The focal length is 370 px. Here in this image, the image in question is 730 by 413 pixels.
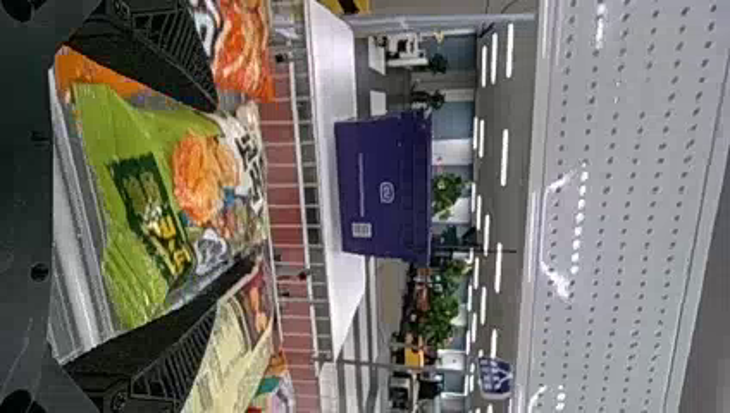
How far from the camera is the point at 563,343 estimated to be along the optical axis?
457mm

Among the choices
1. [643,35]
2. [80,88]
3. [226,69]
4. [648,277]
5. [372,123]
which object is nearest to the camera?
[80,88]

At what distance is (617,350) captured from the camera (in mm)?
450

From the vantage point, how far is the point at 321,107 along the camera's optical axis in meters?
1.148

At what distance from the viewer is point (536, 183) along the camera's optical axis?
1.361 feet

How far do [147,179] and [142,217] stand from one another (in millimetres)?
26

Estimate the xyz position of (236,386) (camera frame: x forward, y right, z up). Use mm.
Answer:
(347, -120, -170)

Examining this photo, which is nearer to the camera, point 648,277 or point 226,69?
point 226,69

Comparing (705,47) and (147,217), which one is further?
(705,47)

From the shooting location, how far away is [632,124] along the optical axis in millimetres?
386

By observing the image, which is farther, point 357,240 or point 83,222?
point 357,240

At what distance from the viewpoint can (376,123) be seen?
1.259 meters

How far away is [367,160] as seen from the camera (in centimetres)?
130.4

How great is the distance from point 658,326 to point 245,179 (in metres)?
0.499

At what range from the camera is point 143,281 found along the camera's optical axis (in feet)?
0.864

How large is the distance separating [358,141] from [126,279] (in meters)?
1.080

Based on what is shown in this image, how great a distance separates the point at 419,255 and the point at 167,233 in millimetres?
1116

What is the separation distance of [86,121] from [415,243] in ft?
3.827

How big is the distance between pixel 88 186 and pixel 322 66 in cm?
100.0

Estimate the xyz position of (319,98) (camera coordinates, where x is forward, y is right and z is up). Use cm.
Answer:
(113.3, -13.9, 32.3)

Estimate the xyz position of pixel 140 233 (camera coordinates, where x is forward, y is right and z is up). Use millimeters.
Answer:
(256, -155, -20)

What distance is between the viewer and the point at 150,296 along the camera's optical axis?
10.58 inches

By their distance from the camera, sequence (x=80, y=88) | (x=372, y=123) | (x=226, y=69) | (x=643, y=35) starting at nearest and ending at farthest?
(x=80, y=88) → (x=226, y=69) → (x=643, y=35) → (x=372, y=123)
